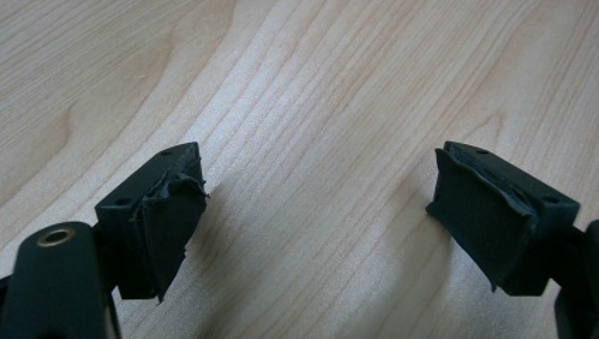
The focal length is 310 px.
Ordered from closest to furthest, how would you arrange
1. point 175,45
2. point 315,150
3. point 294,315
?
point 294,315 → point 315,150 → point 175,45

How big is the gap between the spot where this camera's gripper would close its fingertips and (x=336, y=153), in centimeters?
1.3

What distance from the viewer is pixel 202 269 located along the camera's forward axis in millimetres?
92

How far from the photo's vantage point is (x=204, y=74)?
12.3cm

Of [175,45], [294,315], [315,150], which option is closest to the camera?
[294,315]

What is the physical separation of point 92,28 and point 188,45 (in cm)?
4.5

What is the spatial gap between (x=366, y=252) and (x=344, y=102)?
0.056 meters

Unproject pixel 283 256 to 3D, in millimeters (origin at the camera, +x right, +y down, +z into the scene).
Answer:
(-5, 27, 93)

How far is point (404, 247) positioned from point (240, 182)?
0.057 m

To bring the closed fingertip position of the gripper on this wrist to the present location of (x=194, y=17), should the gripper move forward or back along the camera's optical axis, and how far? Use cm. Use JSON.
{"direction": "forward", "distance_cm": 2.4}

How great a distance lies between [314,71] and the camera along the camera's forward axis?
0.124 meters

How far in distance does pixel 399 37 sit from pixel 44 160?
0.478 ft

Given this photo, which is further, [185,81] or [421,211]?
[185,81]

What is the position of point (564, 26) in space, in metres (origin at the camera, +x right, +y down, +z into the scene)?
(0.119, -0.064, 0.136)

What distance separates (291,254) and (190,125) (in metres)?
0.060

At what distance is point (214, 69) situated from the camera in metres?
0.124

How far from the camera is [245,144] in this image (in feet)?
0.359

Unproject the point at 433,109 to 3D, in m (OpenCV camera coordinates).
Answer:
(0.052, -0.023, 0.117)

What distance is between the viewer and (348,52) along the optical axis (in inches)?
5.04

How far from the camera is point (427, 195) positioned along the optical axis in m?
0.102

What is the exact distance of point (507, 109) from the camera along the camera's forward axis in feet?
0.384

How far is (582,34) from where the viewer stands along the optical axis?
13.4cm

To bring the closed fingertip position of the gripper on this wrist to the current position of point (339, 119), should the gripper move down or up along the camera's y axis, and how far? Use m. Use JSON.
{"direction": "up", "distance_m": 0.025}

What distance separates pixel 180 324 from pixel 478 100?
12.9 centimetres

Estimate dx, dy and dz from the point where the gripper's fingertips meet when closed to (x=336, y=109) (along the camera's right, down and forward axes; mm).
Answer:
(4, -29, 4)

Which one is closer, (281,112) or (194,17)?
(281,112)

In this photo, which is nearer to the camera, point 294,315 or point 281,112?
point 294,315
